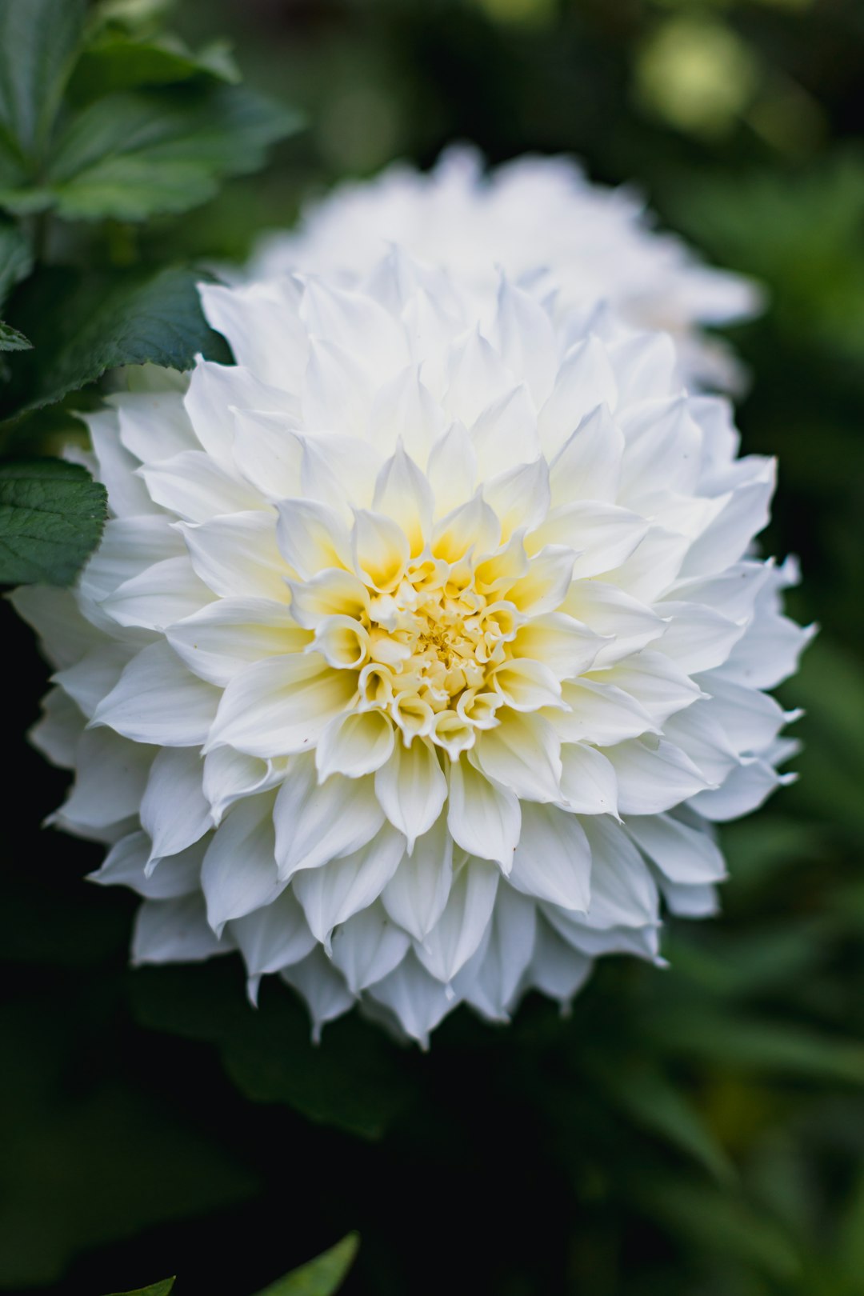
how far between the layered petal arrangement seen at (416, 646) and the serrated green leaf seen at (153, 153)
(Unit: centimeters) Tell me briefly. Approximately 13 centimeters.
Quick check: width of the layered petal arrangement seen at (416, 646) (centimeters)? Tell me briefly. Looks like 15 centimeters.
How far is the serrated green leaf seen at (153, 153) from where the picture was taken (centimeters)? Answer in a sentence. The serrated green leaf seen at (153, 153) sits about 35 centimeters away.
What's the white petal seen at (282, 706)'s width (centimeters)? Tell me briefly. 2 centimeters wide.
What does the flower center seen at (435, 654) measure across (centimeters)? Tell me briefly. Maybe 4 centimeters.
